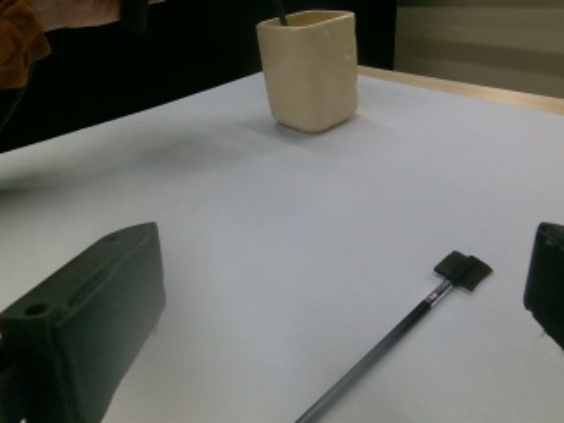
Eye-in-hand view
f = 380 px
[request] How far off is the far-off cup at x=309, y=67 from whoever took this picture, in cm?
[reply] ~37.2 cm
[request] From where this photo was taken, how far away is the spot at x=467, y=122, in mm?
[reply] ~383 mm
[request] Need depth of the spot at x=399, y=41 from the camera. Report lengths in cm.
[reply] ~160.4 cm
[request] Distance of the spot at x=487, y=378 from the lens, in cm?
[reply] ~16.7 cm
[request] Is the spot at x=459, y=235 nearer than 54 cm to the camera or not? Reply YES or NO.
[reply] YES
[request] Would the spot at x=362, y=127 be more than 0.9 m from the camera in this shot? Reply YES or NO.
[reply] NO
